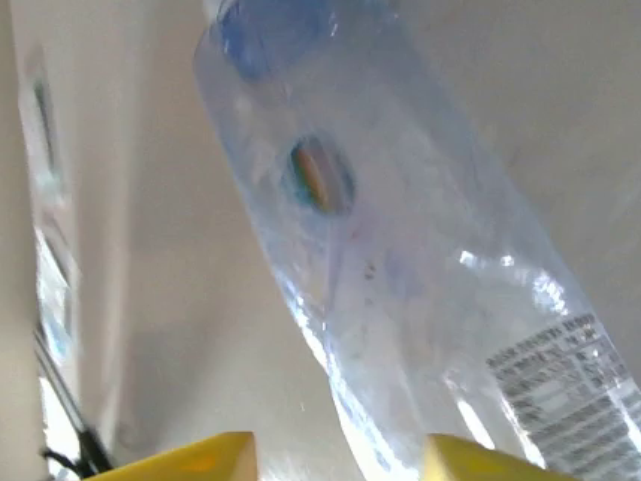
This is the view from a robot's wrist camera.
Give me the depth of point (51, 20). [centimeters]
47.3

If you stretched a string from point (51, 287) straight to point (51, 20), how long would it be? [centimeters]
26.6

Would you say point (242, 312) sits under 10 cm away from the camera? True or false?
false

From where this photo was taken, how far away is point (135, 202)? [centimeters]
36.6

